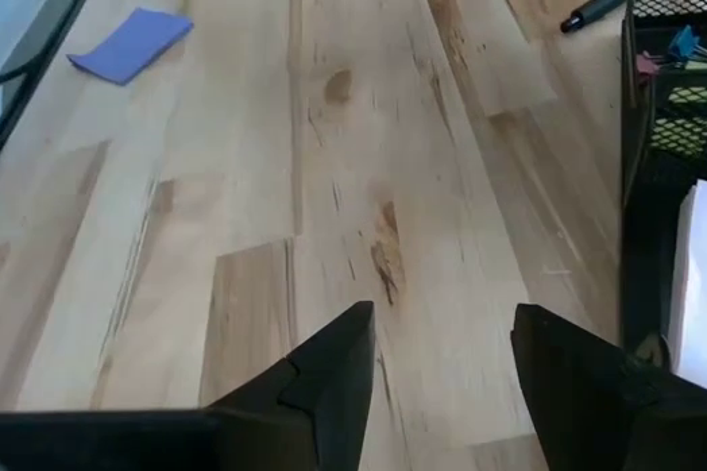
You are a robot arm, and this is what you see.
Prompt: Left or right: where is the blue binder clip at (682, 49) relative to the jaws?
Response: Right.

Prompt: Determine if the end effector, advanced 24 cm along its pointing direction, would still be short of the blue binder clip at (682, 49).
Response: No.

